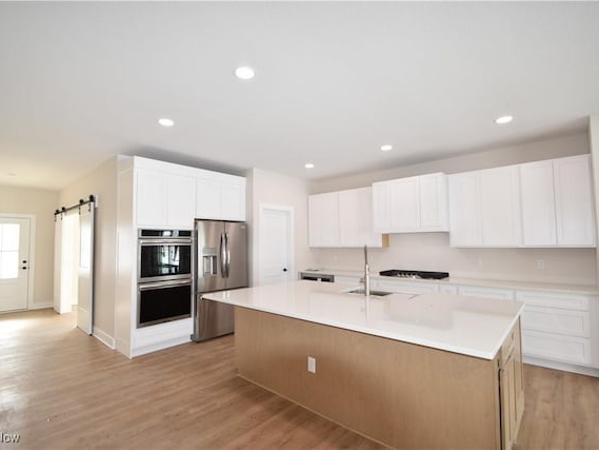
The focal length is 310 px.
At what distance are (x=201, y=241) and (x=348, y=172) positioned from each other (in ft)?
9.13

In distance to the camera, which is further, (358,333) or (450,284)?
(450,284)

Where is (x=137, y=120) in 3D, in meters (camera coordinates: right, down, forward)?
(-1.64, -1.05, 3.12)

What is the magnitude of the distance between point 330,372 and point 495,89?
8.59ft

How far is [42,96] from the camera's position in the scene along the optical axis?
2594mm

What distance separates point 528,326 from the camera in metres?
3.42

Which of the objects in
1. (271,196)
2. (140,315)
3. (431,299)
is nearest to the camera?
(431,299)

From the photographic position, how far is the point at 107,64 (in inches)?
84.5

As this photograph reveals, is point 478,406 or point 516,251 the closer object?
point 478,406

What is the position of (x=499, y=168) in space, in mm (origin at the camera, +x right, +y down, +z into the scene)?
(2497, -710, 3888)

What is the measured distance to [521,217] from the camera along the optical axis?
12.1 feet

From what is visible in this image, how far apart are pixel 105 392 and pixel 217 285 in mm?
1881

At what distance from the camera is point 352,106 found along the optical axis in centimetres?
286

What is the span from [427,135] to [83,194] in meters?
5.63

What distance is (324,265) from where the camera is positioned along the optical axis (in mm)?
6132

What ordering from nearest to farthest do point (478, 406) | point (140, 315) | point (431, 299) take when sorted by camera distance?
point (478, 406) < point (431, 299) < point (140, 315)

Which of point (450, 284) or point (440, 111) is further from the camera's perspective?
point (450, 284)

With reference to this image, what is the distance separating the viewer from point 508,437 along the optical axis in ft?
5.98

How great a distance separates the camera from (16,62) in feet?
6.93

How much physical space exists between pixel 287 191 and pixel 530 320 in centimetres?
394

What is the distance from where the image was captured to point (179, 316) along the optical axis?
4.18 metres

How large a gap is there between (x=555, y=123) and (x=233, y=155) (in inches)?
149

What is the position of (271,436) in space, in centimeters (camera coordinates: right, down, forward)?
(-20, 149, 218)
